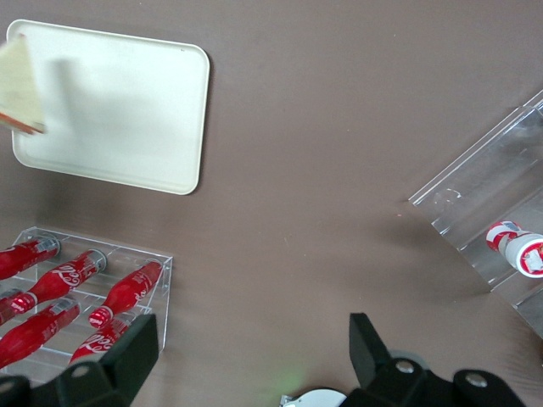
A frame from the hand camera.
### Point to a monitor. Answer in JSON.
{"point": null}

### Is distance camera to the spot at (215, 134) smaller than 36 cm? Answer in JSON.
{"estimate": false}

